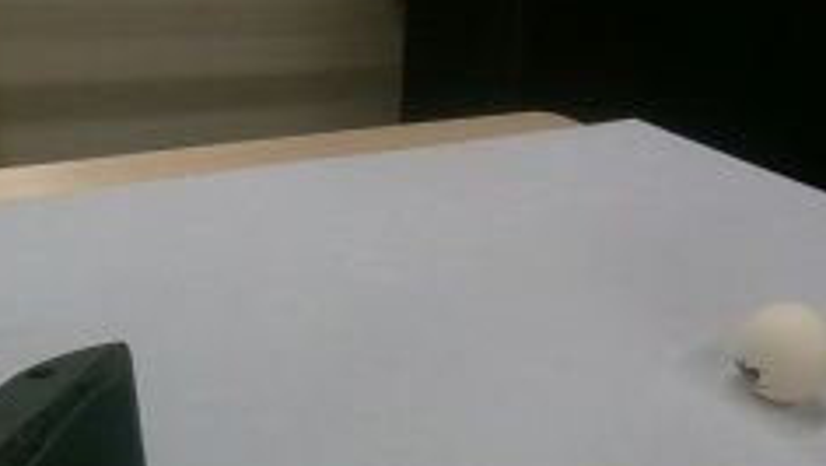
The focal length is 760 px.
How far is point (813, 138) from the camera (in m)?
0.89
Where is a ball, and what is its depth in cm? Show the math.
Location: (789, 355)
Endpoints: (789, 303), (789, 404)
Size in pixels = 404 − 303 = 101 px
Actual size ≈ 4.0 cm
Distance from the camera = focal length × actual size / size in pixels = 760 × 4.0 / 101 = 30.1 cm
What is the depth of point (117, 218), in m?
0.38
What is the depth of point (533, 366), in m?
0.31
